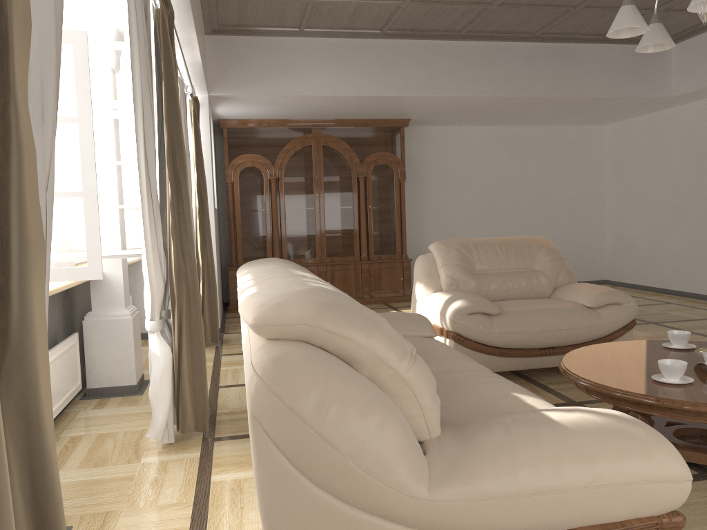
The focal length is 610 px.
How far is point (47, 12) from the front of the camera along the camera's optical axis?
1176mm

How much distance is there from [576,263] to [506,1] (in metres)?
4.65

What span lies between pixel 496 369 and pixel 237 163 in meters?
4.54

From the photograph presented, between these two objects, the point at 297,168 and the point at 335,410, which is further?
the point at 297,168

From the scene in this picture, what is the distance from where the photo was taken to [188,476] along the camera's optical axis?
8.59 feet

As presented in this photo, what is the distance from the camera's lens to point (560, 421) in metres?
1.49

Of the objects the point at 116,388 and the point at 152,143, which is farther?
the point at 116,388

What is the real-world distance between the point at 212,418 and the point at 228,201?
4.30 meters

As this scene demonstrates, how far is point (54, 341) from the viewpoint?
3639 millimetres

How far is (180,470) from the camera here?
269cm

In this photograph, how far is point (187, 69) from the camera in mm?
4547

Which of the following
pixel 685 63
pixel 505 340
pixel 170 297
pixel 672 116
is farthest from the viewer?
pixel 672 116

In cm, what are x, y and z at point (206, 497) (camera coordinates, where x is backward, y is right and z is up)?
(-241, -58, -92)

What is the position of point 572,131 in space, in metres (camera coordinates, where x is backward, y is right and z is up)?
(-8.73, 3.12, 1.90)

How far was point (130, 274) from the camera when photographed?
5.79 meters

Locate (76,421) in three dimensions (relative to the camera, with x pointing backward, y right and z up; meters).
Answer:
(-3.42, -1.55, -0.87)

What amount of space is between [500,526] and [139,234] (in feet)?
16.7

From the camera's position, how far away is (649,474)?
1.41m

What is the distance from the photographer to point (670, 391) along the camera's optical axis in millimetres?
2275

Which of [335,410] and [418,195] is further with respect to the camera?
[418,195]

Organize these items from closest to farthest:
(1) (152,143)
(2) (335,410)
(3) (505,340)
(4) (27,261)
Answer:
(4) (27,261), (2) (335,410), (1) (152,143), (3) (505,340)

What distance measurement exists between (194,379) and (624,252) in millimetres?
7160

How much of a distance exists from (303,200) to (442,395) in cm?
567
